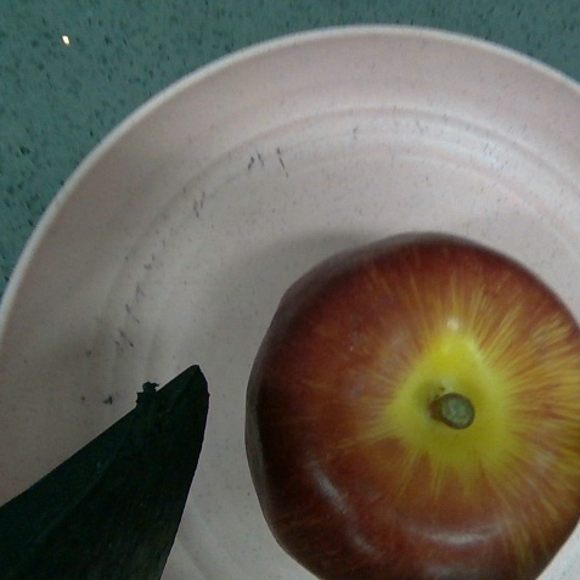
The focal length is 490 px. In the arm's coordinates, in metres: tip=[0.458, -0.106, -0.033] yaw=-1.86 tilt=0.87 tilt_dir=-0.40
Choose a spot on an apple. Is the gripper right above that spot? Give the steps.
Apple: at (423, 392)
Where the gripper would land: (408, 383)
Offset right in the picture ≈ -0.002 m
Offset up in the picture ≈ -0.005 m
Picture right, in the arm's axes = (cos(yaw), sin(yaw)) = (cos(-1.86), sin(-1.86)) = (-0.285, -0.958)
Picture up, in the arm's axes = (-sin(yaw), cos(yaw)) = (0.958, -0.285)
Move = offset right × picture right + offset up × picture up = -0.002 × (-0.285, -0.958) + (-0.005) × (0.958, -0.285) = (-0.004, 0.003) m
Target = tip + move = (0.458, -0.106) + (-0.004, 0.003) = (0.454, -0.103) m
Distance to move = √((-0.004)² + 0.003²) = 0.005 m
Lined up (within 0.02 m)? 0.005 < 0.02, so yes
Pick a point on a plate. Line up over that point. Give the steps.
Plate: at (313, 145)
Where the gripper would land: (408, 383)
Offset right in the picture ≈ -0.022 m
Offset up in the picture ≈ 0.081 m
Picture right, in the arm's axes = (cos(yaw), sin(yaw)) = (cos(-1.86), sin(-1.86)) = (-0.285, -0.958)
Picture up, in the arm's axes = (-sin(yaw), cos(yaw)) = (0.958, -0.285)
Move = offset right × picture right + offset up × picture up = -0.022 × (-0.285, -0.958) + 0.081 × (0.958, -0.285) = (0.084, -0.002) m
Target = tip + move = (0.458, -0.106) + (0.084, -0.002) = (0.542, -0.108) m
Distance to move = √(0.084² + (-0.002)²) = 0.084 m
Already lined up (within 0.02 m)? 0.084 ≥ 0.02, so no
